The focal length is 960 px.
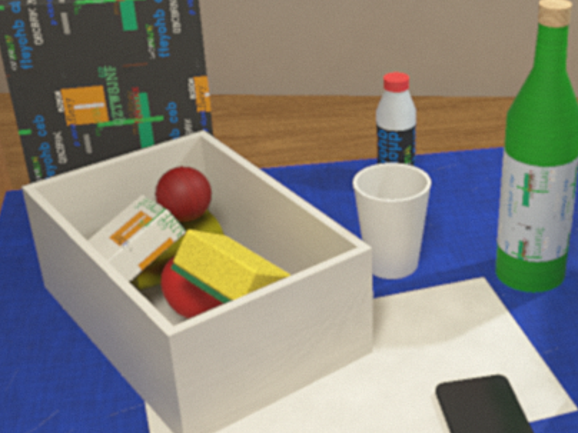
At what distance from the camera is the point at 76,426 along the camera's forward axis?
866 millimetres

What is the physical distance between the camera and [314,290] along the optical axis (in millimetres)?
842

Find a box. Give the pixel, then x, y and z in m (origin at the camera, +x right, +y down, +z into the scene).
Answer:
(136,236), at (-0.139, 0.019, 0.916)

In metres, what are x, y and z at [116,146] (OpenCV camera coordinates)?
(-0.186, -0.076, 1.088)

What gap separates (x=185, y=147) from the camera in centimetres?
106.5

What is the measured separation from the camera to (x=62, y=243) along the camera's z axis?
93.7 centimetres

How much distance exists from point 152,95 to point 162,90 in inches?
0.46

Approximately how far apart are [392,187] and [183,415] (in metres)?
0.356

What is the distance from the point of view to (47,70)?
103.4 cm

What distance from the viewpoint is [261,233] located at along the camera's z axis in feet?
3.359

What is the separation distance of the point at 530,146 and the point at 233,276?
306 millimetres

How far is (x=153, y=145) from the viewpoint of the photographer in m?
1.094

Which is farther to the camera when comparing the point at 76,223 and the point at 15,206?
the point at 15,206

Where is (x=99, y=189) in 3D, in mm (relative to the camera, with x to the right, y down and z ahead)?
(-193, -28, 1028)

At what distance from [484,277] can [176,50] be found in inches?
15.95

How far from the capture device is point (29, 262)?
1.094 metres

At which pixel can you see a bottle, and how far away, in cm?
(395, 122), 113.3 cm
